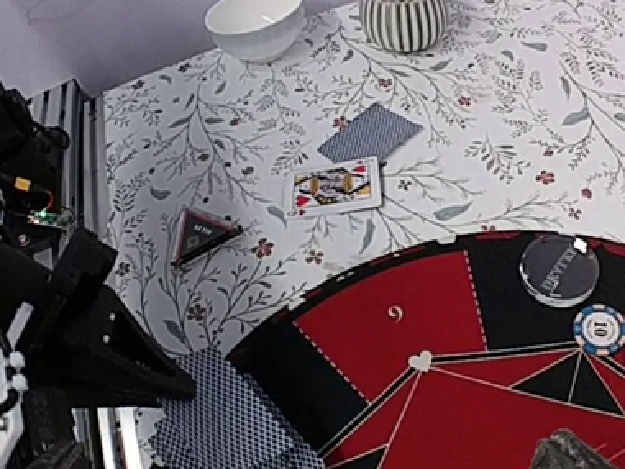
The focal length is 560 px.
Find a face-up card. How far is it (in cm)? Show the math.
Location: (338, 189)
Edges: (288, 196), (379, 181)
Size in the image = √((379 - 288)² + (196 - 181)²) = 92 px
Physical size ≈ 8.0 cm
Distance = focal length × physical size / size in the image = 560 × 8.0 / 92 = 48.7 cm
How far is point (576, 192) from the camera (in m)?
0.432
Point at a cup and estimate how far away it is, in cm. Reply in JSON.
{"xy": [404, 5], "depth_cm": 56.0}
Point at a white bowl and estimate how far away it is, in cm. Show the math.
Location: (246, 13)
Edges: (205, 22), (304, 22)
Size in the image = 304 - 205 = 99 px
Physical size ≈ 11.8 cm
Distance = focal length × physical size / size in the image = 560 × 11.8 / 99 = 66.7 cm
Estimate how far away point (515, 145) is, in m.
0.485
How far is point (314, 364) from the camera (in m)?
0.374
